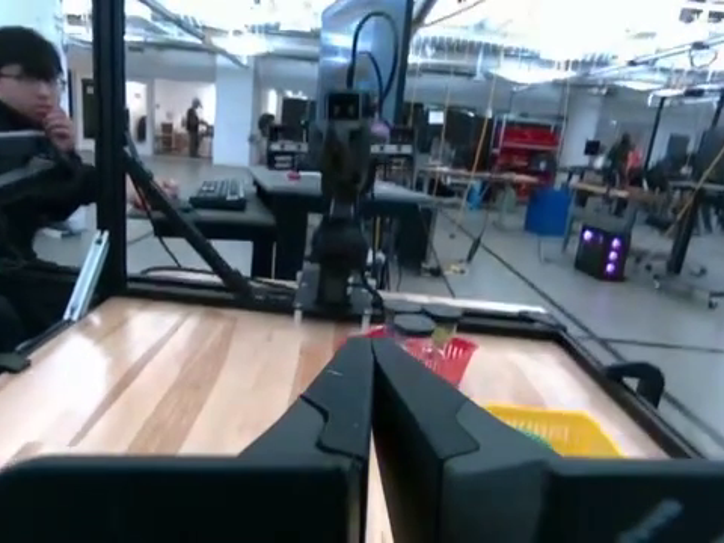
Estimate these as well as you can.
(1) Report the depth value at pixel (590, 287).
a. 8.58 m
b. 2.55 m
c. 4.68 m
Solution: c.
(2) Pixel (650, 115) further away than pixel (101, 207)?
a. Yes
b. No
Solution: a.
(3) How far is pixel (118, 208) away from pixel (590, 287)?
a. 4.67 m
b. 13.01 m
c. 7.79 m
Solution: a.
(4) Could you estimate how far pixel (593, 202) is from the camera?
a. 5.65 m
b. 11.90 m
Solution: a.
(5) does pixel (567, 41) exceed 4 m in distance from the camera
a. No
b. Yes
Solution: b.
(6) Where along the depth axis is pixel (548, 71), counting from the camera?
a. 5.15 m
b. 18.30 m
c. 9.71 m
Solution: a.
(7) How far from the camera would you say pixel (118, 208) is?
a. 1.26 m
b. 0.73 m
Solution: b.
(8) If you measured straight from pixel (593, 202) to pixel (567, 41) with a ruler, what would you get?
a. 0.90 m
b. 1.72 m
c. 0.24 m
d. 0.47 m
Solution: b.
